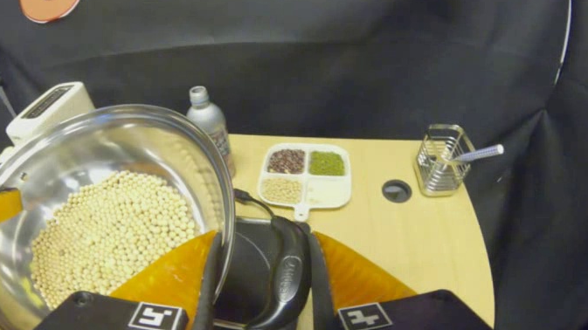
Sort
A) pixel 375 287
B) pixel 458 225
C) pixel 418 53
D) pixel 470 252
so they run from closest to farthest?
pixel 375 287
pixel 470 252
pixel 458 225
pixel 418 53

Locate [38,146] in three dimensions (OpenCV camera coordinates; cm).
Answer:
(-27.3, -1.0, 20.7)

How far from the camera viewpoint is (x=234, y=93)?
65.6 centimetres

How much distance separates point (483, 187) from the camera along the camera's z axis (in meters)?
0.789

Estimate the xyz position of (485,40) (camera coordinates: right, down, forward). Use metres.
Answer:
(0.458, -0.294, 0.470)

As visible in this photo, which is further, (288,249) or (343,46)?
(343,46)

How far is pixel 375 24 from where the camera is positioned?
502 millimetres

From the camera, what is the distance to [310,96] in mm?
647

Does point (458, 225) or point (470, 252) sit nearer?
point (470, 252)

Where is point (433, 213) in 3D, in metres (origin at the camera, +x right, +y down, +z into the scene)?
(0.233, 0.098, 0.419)

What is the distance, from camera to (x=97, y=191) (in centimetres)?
24.1

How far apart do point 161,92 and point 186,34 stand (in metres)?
0.198

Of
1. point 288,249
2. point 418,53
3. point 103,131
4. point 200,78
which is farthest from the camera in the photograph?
point 200,78

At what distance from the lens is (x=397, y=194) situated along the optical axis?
457mm

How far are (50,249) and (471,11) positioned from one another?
83.4 centimetres

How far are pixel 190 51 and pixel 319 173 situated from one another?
0.435 m

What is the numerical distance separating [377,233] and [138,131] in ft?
1.168

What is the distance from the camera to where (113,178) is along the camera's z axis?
247 millimetres

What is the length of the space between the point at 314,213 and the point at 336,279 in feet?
1.096

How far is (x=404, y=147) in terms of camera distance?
550 millimetres

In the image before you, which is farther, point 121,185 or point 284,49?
point 284,49

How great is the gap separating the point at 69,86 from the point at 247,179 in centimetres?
52.3

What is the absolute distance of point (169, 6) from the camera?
494 mm
